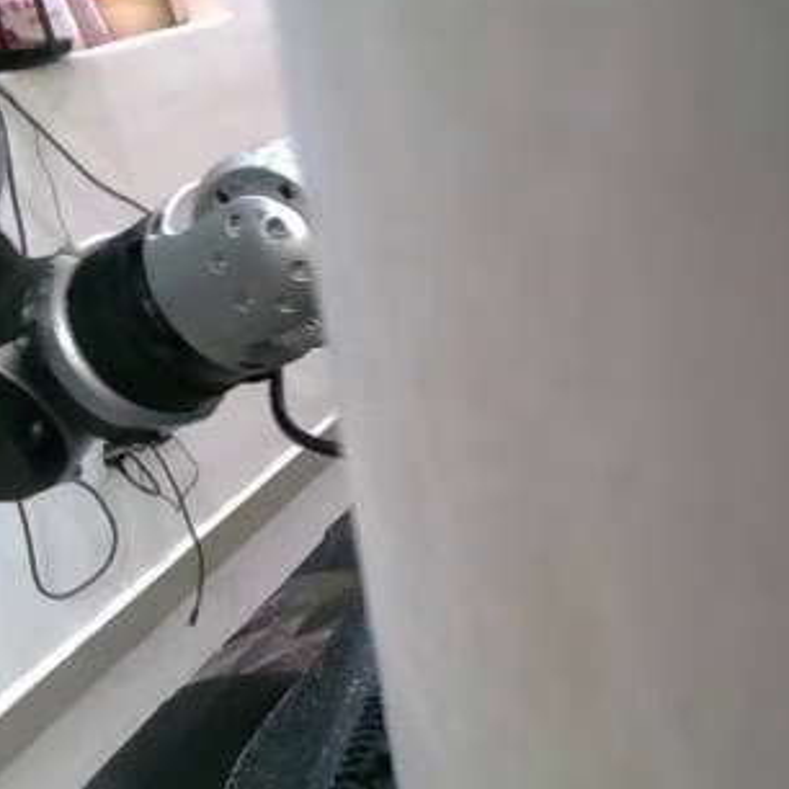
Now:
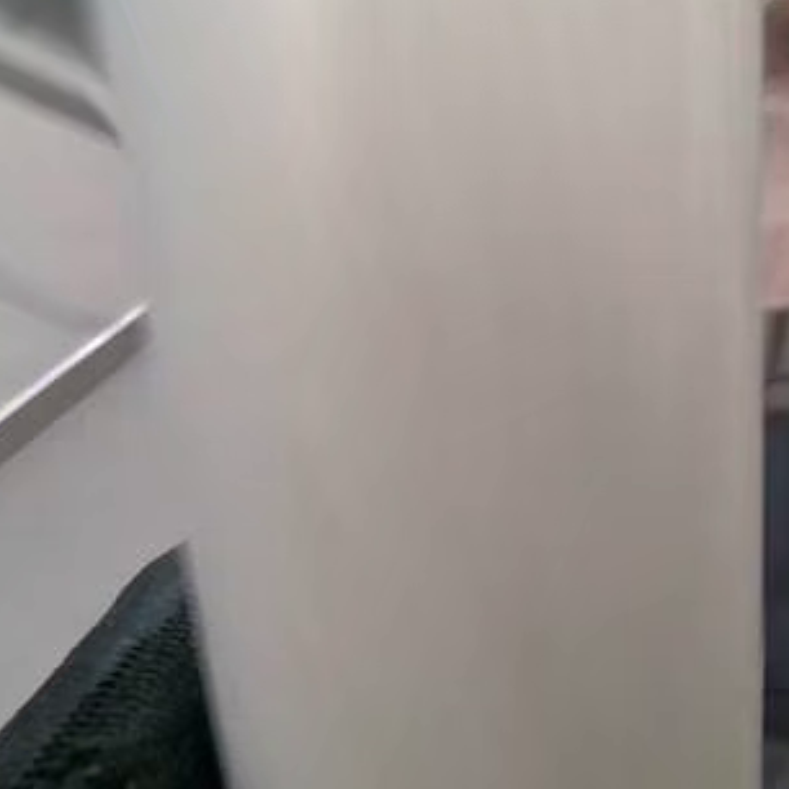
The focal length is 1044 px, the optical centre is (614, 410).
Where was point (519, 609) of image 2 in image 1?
out of view
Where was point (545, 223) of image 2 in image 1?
out of view
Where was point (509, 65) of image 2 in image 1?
out of view
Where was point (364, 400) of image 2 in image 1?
out of view
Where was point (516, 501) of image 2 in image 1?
out of view
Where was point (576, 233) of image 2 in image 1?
out of view
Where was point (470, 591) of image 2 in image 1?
out of view
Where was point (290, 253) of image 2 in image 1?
out of view
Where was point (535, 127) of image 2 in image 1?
out of view
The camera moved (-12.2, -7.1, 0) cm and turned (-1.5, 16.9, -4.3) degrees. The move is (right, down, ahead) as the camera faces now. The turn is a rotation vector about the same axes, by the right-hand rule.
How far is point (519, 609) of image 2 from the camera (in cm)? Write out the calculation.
Match in image 1: out of view, so can't triangulate
Estimated depth: about 5.7 cm
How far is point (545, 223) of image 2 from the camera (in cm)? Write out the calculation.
Match in image 1: out of view, so can't triangulate
Estimated depth: about 5.5 cm
